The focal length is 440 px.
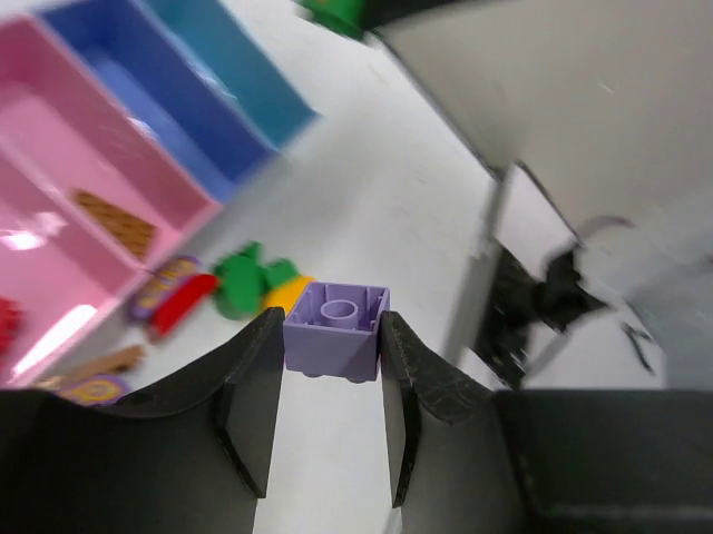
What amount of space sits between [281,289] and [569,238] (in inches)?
26.65

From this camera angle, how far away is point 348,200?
1.657ft

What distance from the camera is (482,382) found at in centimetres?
55.4

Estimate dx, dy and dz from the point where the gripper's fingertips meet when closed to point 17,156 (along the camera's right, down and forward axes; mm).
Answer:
(-183, -82, 97)

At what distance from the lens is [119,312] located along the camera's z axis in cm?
32.2

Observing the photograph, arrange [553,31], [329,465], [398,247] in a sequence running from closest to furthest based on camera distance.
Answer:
[329,465] → [398,247] → [553,31]

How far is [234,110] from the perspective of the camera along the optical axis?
13.80 inches

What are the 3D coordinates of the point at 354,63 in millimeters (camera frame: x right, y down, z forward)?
(9, -279, 585)

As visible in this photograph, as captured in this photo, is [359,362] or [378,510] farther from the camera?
[378,510]

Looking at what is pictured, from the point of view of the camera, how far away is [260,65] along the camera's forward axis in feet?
1.310

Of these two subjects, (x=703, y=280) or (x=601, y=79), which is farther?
(x=703, y=280)

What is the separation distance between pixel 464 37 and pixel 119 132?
1.846ft

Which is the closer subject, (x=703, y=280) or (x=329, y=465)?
(x=329, y=465)

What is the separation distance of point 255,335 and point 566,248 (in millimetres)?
524

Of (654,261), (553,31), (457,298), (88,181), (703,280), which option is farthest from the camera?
(703,280)

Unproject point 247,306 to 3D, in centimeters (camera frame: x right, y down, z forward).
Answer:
(-8.1, 2.9, 35.5)

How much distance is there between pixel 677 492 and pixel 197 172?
408 mm

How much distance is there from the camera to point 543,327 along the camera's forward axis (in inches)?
26.99

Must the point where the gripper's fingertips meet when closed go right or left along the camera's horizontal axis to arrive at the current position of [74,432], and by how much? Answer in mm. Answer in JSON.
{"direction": "left", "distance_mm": 21}

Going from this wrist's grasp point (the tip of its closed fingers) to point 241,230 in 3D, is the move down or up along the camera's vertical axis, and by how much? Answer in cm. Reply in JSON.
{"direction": "up", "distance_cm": 5.4}

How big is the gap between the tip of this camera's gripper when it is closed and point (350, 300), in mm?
17

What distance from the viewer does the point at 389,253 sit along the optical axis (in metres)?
0.523

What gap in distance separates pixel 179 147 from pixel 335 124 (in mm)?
206

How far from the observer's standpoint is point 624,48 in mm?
602

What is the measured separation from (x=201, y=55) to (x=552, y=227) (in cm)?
65.9

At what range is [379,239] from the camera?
0.518 metres

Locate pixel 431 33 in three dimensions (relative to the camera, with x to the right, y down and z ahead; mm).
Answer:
(132, -375, 686)
